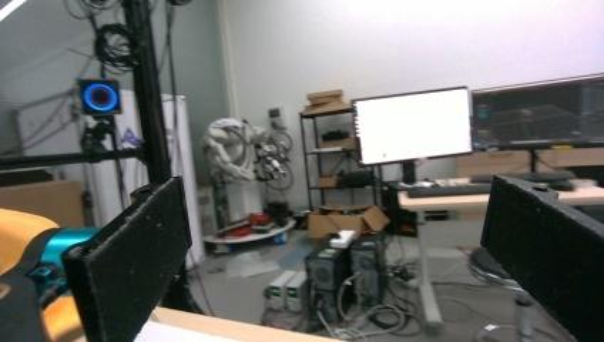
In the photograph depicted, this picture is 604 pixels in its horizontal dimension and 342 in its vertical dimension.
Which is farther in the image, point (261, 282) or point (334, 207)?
point (334, 207)

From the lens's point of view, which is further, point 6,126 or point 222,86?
point 222,86

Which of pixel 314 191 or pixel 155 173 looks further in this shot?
pixel 314 191

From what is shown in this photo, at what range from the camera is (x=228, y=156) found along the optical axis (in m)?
3.101

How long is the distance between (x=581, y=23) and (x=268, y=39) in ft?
9.456

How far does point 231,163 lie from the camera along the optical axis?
2902mm

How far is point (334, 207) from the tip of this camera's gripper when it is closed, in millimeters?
3074

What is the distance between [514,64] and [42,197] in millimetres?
3465

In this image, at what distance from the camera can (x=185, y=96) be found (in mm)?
3330

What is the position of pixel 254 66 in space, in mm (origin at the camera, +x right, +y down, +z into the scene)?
(-586, -1270, 3780)

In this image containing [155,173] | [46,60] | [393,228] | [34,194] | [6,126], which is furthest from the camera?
[393,228]

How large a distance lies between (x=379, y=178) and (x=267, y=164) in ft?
3.846

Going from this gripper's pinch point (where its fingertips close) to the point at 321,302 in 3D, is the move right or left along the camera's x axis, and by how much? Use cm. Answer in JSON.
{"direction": "right", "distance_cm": 9.2}

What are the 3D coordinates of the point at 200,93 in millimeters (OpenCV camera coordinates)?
(-1156, -870, 3500)

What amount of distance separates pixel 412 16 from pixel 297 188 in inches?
85.74

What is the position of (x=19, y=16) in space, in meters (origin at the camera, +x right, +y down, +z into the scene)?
(-1.935, -1.052, 2.112)

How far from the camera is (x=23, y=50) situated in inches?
83.24

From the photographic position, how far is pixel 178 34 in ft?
10.815

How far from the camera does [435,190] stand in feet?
4.933

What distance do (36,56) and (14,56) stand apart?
12.0 centimetres

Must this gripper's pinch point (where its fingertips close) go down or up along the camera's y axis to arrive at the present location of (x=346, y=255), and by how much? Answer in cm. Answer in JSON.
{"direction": "down", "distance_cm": 47.2}

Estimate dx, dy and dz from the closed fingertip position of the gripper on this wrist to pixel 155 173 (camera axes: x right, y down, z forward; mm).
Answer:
(-653, 6, 1247)

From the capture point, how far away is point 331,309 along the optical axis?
1633 mm

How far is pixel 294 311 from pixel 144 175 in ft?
3.616

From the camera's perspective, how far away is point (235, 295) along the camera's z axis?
2.075 m

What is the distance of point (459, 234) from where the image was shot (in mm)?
1755

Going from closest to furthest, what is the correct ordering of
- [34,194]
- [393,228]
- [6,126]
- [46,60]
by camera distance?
[34,194] < [6,126] < [46,60] < [393,228]
